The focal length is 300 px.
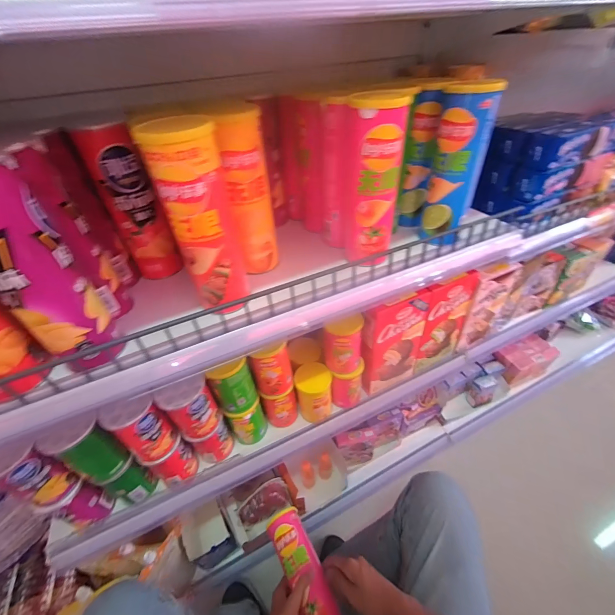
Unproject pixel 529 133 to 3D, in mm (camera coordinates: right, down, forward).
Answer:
(394, -309, 528)

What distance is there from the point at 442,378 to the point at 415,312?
1.584ft

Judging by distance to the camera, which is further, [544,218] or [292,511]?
[292,511]

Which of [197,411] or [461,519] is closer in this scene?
[197,411]

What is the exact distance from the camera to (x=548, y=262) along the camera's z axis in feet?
2.258

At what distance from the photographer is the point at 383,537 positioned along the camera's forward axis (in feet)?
2.015

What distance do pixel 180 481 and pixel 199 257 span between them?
429 mm

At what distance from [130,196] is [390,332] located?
0.448m

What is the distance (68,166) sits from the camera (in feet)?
1.149

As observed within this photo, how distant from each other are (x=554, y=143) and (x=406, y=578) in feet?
2.635

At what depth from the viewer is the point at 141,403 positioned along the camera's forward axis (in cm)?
41.7

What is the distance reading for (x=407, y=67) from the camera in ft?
1.810

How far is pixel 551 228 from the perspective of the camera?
57.4 cm

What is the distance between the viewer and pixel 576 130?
1.645 ft

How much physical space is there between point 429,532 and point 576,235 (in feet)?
2.158

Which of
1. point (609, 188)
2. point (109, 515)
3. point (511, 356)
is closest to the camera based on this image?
point (109, 515)

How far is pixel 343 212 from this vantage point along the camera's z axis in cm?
43.8

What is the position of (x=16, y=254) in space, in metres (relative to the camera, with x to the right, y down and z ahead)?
(-0.240, -0.043, 0.245)

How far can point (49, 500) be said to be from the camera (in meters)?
0.427

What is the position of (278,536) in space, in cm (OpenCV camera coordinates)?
(-5.7, 45.0, 58.2)

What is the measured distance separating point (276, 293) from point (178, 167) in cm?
17.2

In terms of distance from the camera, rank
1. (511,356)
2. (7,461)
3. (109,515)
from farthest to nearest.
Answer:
(511,356), (109,515), (7,461)

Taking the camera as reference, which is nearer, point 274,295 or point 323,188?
point 274,295
